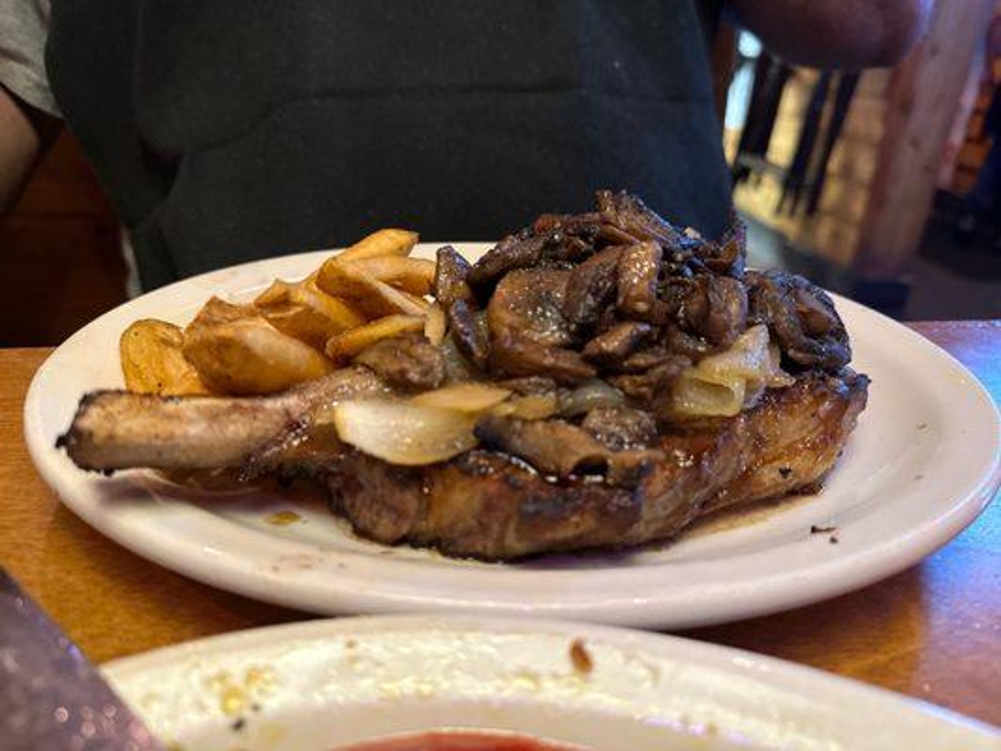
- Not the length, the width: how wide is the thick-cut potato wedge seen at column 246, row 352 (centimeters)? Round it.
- 3 cm wide.
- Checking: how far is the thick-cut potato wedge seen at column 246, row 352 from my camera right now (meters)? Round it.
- It's 0.50 m away.
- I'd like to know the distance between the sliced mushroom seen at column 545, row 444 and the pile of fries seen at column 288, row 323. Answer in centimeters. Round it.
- The distance is about 12 cm.
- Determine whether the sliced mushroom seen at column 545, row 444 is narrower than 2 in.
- Yes.
